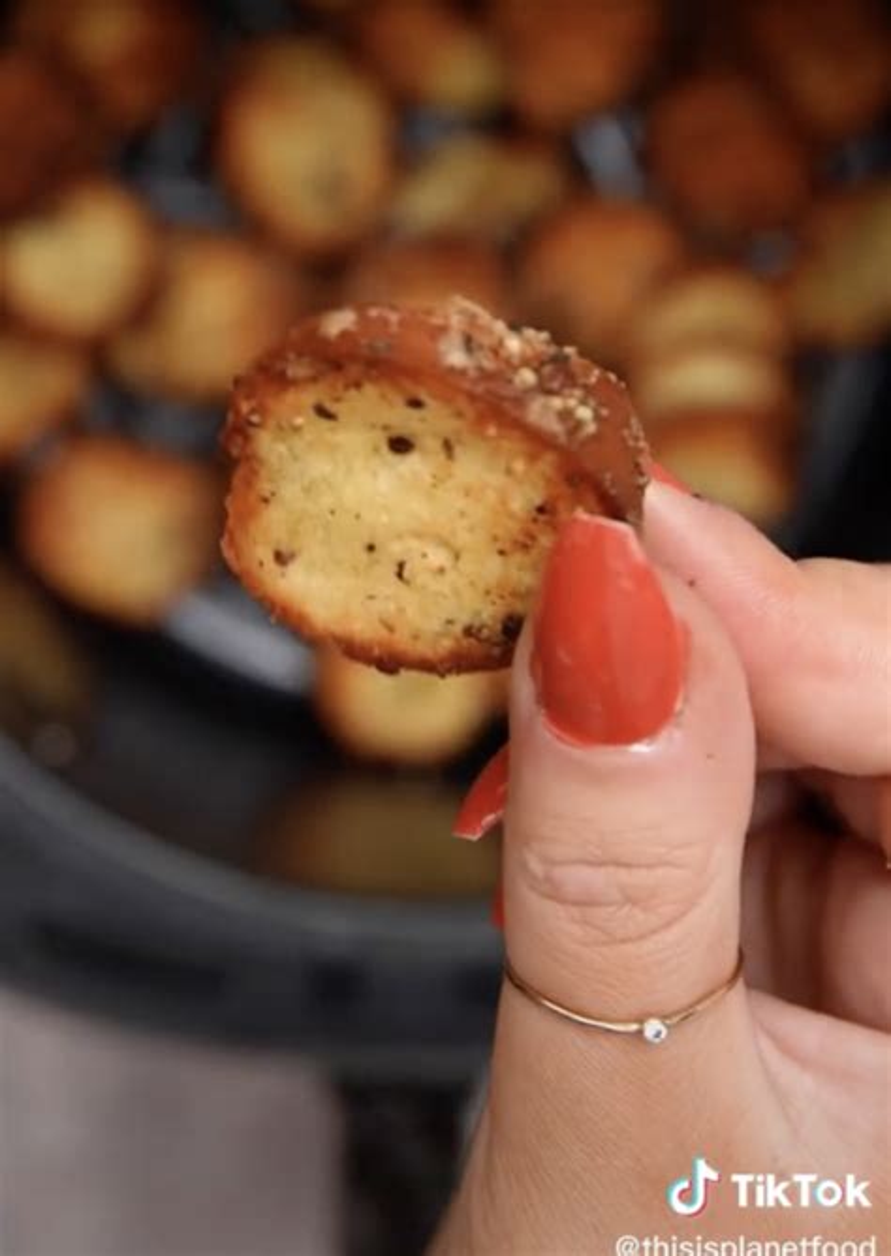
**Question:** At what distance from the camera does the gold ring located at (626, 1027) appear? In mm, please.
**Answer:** About 192 mm from the camera.

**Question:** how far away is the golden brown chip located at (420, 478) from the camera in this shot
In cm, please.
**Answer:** That's 19.5 cm.

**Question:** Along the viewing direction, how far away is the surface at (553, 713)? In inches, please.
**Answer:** I'd estimate 7.0 in.

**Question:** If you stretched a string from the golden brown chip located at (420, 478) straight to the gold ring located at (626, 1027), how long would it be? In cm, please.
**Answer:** They're about 4.8 cm apart.

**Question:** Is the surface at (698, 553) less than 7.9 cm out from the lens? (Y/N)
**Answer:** N.

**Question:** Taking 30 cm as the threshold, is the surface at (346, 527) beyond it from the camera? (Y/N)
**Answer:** N.

